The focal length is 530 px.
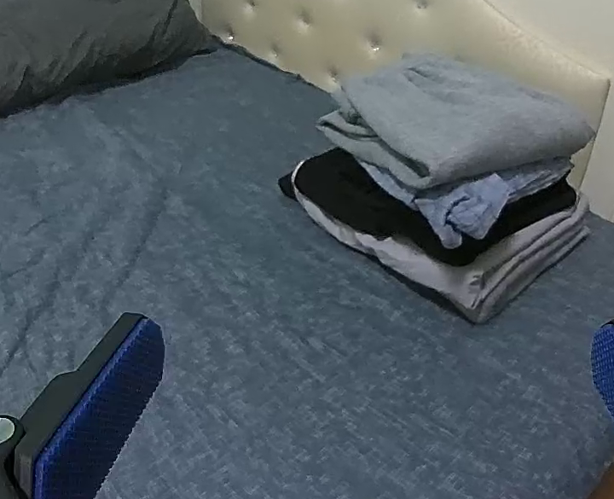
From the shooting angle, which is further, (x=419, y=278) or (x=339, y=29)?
(x=339, y=29)

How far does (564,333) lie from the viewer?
1.849ft

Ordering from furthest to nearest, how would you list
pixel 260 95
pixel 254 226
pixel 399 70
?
pixel 260 95 > pixel 254 226 > pixel 399 70

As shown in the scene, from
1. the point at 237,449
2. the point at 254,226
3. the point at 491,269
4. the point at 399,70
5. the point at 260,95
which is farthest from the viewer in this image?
the point at 260,95

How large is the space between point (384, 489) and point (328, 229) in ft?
1.26

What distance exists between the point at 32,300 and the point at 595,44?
863 millimetres

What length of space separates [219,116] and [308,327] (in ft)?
1.90

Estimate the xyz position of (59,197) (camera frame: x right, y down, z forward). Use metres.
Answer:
(-0.414, -0.070, 0.802)

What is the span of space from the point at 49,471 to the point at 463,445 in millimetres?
461

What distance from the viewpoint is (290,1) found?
1061 mm

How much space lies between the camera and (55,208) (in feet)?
2.55

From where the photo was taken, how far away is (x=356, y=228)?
0.68 meters

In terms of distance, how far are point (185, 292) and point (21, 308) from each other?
0.22 metres

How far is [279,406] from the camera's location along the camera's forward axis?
1.717ft

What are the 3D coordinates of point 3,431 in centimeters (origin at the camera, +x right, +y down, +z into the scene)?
(-5.5, 3.5, 7.9)

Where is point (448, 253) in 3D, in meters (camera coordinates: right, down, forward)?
(0.158, 0.007, 0.573)

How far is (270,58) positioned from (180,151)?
0.41 meters

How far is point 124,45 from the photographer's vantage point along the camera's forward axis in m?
1.07

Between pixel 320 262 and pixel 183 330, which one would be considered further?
pixel 320 262

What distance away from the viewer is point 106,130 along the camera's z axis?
0.98m

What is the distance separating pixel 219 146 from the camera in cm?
94.7

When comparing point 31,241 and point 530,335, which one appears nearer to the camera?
point 530,335

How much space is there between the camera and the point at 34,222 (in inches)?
29.35
